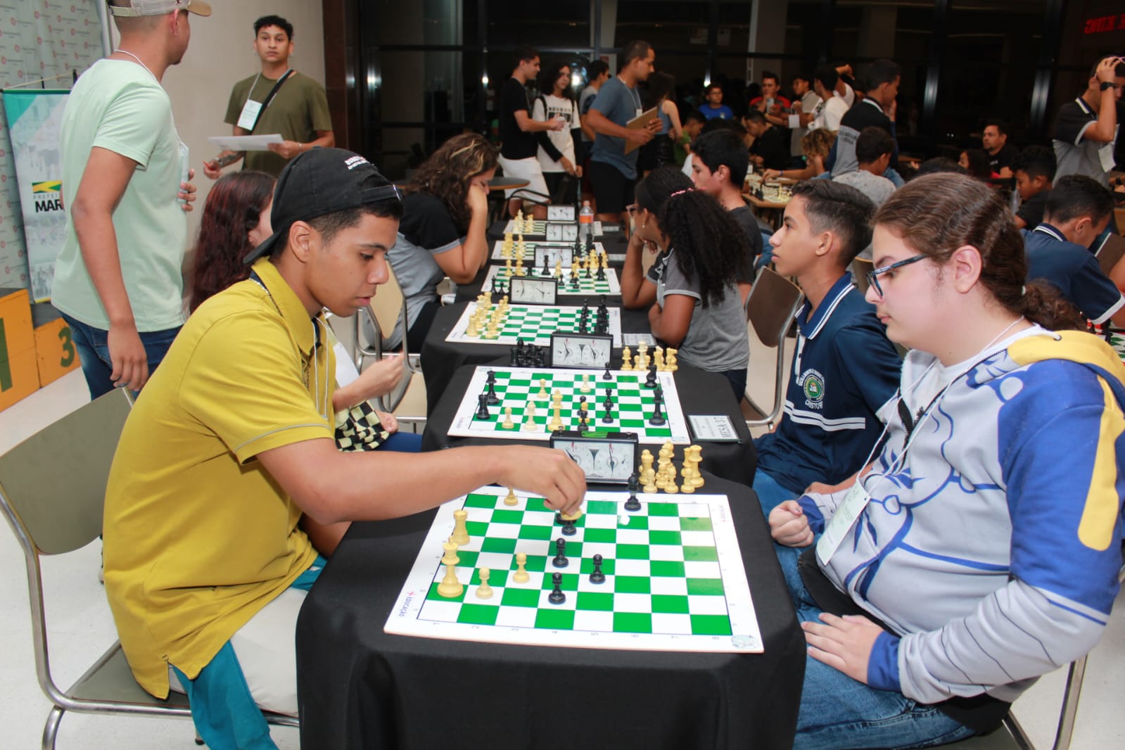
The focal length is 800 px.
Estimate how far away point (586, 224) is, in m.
4.945
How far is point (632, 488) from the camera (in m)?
1.593
